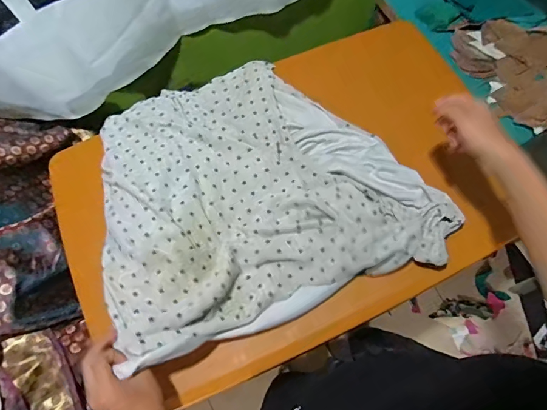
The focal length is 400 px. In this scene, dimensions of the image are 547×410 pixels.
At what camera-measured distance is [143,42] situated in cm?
83.0

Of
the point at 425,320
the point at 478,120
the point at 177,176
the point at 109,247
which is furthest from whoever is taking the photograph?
the point at 425,320

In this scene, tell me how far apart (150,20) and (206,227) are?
47.1cm

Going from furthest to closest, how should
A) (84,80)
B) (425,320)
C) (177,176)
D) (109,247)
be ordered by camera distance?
1. (425,320)
2. (84,80)
3. (177,176)
4. (109,247)

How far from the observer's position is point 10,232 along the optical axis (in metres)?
0.652

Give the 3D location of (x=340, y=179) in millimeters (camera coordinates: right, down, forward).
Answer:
(108, -41, 630)

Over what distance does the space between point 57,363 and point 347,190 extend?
22.09 inches

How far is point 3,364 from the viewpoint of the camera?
63.9cm

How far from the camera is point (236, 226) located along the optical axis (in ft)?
2.027

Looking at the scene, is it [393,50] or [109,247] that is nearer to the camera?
[109,247]

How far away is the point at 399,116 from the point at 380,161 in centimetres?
12.8

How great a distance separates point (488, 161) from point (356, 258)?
21.7cm

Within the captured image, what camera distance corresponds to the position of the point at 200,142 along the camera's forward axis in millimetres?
652

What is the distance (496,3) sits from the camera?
0.917 metres

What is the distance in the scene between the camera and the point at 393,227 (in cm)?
57.9

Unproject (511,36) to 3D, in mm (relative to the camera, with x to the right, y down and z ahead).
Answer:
(532, -378, 870)

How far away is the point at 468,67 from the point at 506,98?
10.7 cm

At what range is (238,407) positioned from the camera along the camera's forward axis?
125.6 centimetres

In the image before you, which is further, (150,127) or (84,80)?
(84,80)

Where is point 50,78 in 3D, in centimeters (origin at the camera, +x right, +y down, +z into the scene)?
(-40.6, -23.0, 74.0)

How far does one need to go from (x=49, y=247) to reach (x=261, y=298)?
15.20 inches

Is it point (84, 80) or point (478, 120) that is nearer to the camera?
point (478, 120)

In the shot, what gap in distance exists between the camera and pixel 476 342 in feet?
4.092
